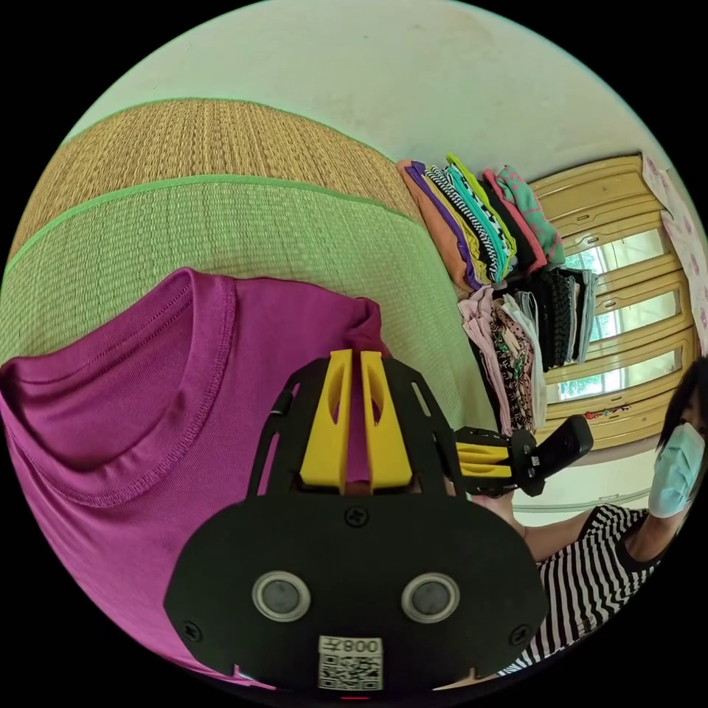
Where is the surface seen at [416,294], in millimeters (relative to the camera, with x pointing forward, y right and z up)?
(369, 110, 124)

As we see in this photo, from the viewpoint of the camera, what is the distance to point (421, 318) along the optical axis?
0.363 meters

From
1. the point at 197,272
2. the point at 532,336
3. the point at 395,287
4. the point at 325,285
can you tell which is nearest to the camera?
the point at 197,272

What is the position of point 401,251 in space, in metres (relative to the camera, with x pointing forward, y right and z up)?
(0.371, 0.086, 0.214)

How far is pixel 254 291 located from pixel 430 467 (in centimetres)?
17.2

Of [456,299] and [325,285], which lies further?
[456,299]

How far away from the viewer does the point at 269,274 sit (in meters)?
0.190

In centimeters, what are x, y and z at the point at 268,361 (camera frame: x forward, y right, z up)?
(17.2, -7.8, 0.0)

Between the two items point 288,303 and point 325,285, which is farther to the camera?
point 325,285

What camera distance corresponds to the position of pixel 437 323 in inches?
15.97

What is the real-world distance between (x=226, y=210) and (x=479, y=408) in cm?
64.6

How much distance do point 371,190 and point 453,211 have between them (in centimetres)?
29.4

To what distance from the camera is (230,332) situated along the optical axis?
5.72 inches

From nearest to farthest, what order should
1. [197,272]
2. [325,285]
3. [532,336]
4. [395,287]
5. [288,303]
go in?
[197,272] → [288,303] → [325,285] → [395,287] → [532,336]

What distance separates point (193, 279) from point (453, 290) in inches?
22.90

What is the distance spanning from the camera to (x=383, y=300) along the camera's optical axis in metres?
0.302

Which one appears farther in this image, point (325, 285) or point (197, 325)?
point (325, 285)

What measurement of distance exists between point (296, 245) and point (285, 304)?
92mm

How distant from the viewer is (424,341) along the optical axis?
1.161 ft

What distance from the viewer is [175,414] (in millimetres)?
114

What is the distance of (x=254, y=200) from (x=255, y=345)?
0.183 meters

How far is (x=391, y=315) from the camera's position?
1.009 ft

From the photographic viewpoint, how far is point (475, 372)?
510 mm
